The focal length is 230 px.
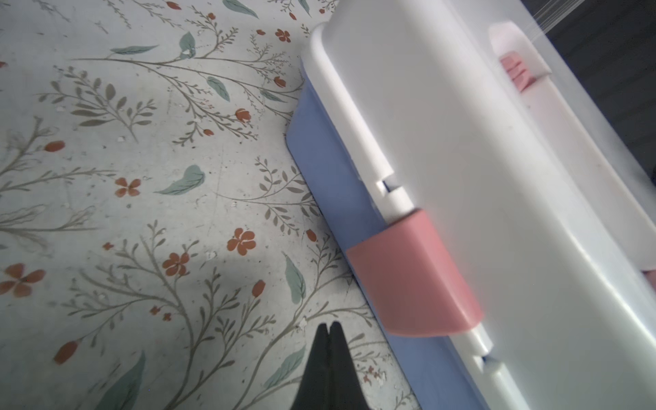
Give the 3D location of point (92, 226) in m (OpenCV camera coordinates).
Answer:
(-0.121, 0.010, 0.118)

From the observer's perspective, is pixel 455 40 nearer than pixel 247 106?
Yes

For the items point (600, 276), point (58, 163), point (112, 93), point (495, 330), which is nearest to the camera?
point (600, 276)

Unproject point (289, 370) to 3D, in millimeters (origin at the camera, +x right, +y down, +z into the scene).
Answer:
(-22, 90, 134)

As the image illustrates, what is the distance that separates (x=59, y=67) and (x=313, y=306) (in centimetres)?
20.6

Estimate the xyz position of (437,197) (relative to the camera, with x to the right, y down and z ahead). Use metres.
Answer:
(0.044, -0.003, 0.094)

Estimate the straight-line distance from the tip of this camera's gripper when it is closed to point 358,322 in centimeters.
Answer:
7.7

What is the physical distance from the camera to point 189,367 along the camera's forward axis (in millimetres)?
115

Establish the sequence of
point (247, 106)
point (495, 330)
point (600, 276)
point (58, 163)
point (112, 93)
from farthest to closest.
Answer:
point (247, 106) → point (112, 93) → point (58, 163) → point (495, 330) → point (600, 276)

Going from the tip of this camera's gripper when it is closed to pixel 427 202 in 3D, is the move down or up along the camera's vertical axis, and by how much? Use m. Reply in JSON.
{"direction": "up", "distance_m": 0.052}

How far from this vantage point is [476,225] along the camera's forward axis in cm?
8.5

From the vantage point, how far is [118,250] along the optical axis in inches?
4.70

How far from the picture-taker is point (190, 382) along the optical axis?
4.48 inches

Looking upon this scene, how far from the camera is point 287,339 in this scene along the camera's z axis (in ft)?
0.457

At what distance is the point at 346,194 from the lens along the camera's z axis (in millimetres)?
145

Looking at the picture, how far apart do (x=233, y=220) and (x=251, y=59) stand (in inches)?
5.52

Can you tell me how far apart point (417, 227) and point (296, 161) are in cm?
11.2

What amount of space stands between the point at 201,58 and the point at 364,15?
14.8 centimetres

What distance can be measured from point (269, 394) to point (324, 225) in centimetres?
10.2

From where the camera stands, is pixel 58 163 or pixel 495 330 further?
pixel 58 163

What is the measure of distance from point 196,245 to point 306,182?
0.084 meters

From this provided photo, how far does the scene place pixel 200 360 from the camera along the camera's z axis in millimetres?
118

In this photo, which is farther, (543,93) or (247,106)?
(247,106)

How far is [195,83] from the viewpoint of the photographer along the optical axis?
0.565ft

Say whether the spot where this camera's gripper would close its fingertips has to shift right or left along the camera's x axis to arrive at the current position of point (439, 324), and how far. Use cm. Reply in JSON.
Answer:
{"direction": "right", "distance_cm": 4.9}

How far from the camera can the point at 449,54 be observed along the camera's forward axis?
78mm

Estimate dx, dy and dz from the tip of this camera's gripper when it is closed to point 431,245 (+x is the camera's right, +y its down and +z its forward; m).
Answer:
(0.044, -0.035, 0.003)
